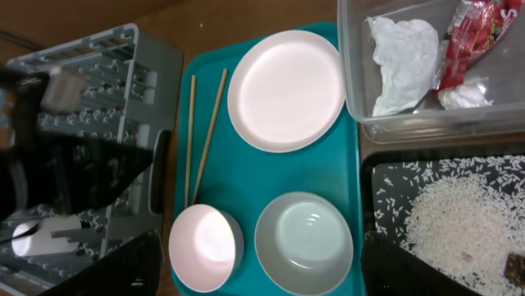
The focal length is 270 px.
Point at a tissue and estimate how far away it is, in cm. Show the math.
Location: (407, 41)
Edges: (403, 21), (406, 107)
Size in pixels = √((406 − 403)² + (107 − 21)²) = 86 px
Actual size ≈ 10.7 cm
Distance from the camera = focal length × actual size / size in pixels = 270 × 10.7 / 86 = 33.6 cm
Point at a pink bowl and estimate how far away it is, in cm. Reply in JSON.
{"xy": [207, 239], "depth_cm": 42.4}
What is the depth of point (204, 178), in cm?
45.5
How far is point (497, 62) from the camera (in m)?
0.295
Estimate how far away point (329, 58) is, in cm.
37.9
